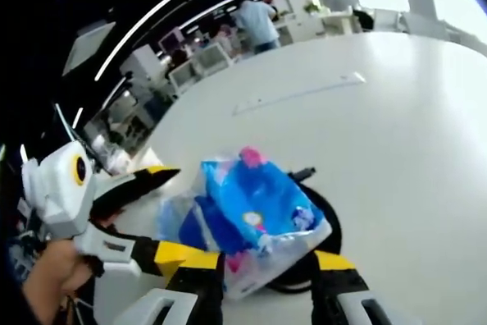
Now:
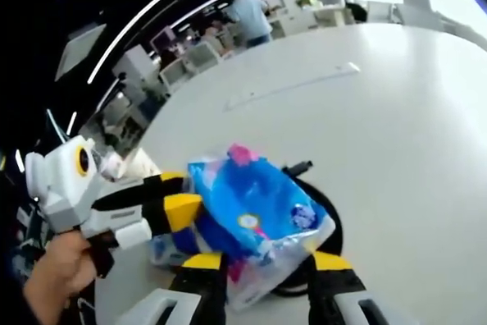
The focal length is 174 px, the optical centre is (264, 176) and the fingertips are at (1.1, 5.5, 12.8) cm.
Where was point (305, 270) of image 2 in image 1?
[306, 269]
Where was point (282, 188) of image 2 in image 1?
[286, 191]
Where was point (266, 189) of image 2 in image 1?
[272, 191]
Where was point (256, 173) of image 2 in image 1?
[264, 175]
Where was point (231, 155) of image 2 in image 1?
[243, 157]
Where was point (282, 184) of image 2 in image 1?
[286, 187]
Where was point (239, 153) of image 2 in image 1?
[251, 155]
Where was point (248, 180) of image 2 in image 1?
[255, 181]
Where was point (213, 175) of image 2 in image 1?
[224, 174]
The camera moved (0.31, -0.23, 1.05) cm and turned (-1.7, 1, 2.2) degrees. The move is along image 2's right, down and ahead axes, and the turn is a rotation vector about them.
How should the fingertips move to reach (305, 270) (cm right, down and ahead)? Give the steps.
In image 1: (306, 269)
Lens distortion: too large to triangulate
Depth ≈ 9.2 cm
Right of the camera ≈ 2.5 cm
Down from the camera ≈ 5.7 cm
Offset = (right, down, depth) − fingertips = (2.5, 5.7, 9.2) − (1.1, 5.5, 12.8) = (1.4, 0.2, -3.6) cm
Would closing now pinch that exact spot? maybe
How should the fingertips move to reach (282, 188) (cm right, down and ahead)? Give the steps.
In image 1: (286, 191)
Lens distortion: small
With the camera's turn undone = (286, 191) rotated by (1.7, -1, -2.2) degrees = (283, 185)
Shift in y = 185 − 188 = -3 px, too small to triangulate
Depth ≈ 13.9 cm
Right of the camera = (x − centre x) × depth / focal length = (282 − 264) × 13.9 / 174 = 1.4 cm
Down from the camera = (y − centre y) × depth / focal length = (188 − 176) × 13.9 / 174 = 1.0 cm
Offset = (right, down, depth) − fingertips = (1.4, 1.0, 13.9) − (1.1, 5.5, 12.8) = (0.3, -4.5, 1.1) cm
Would closing now pinch that exact spot? no
